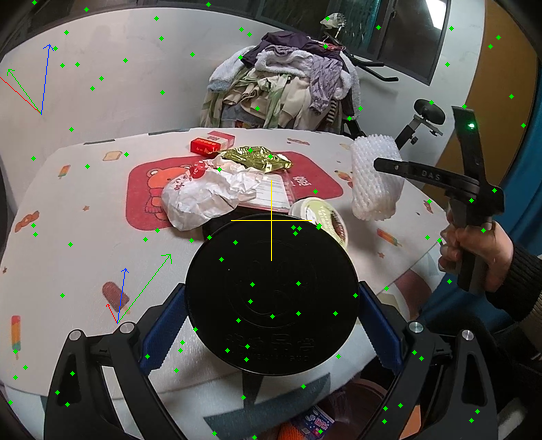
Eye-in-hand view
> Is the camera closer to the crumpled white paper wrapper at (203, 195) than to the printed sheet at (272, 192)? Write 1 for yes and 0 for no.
1
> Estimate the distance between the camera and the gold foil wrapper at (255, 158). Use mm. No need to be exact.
~362 mm
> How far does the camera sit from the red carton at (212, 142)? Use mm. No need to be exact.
~383 mm
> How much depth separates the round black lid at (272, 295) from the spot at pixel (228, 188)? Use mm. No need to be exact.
~123 mm
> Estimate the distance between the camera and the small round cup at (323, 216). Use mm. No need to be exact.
~259 mm
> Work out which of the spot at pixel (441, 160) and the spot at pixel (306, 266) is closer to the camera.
the spot at pixel (306, 266)
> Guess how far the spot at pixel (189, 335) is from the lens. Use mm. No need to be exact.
~156 mm
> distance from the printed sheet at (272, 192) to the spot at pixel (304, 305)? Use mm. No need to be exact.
~215 mm
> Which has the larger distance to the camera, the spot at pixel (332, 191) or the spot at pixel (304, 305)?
the spot at pixel (332, 191)
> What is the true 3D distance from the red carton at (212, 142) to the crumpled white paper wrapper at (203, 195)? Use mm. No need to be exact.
~204 mm
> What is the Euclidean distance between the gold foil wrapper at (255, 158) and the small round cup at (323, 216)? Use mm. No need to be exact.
~174 mm
